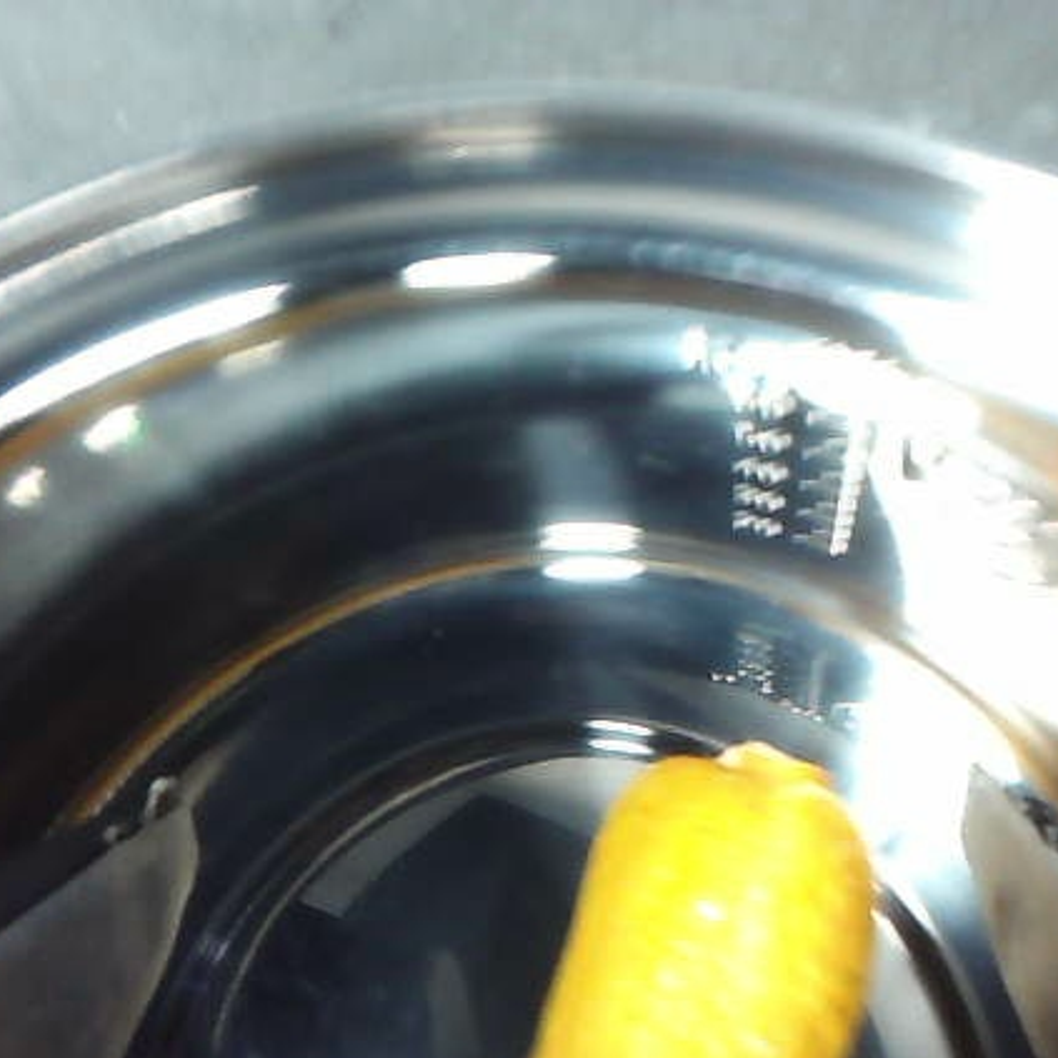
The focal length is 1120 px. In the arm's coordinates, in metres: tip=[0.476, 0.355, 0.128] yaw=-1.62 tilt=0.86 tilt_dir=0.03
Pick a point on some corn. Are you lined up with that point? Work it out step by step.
Corn: pixel (699, 961)
Going straight down, the gripper lands at: (598, 860)
Error right in the picture ≈ 0.013 m
Error up in the picture ≈ -0.014 m
Picture right, in the arm's axes = (cos(yaw), sin(yaw)) = (cos(-1.62), sin(-1.62)) = (-0.049, -0.999)
Picture up, in the arm's axes = (-sin(yaw), cos(yaw)) = (0.999, -0.049)
Move = error right × picture right + error up × picture up = 0.013 × (-0.049, -0.999) + (-0.014) × (0.999, -0.049) = (-0.015, -0.012) m
Goal = tip + move = (0.476, 0.355) + (-0.015, -0.012) = (0.461, 0.343) m
Length of the move = √((-0.015)² + (-0.012)²) = 0.019 m
Lined up (within 0.02 m)? 0.019 < 0.02, so yes
